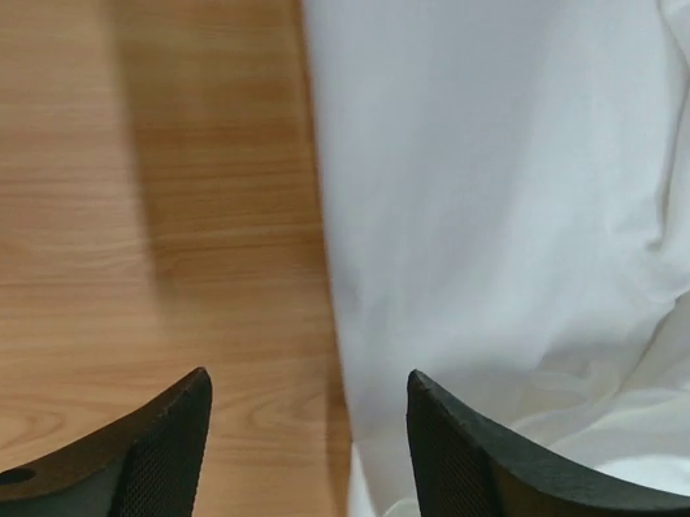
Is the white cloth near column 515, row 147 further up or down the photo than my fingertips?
up
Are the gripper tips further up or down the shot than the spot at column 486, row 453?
up
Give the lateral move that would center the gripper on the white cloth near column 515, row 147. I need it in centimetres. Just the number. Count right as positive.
+6.4
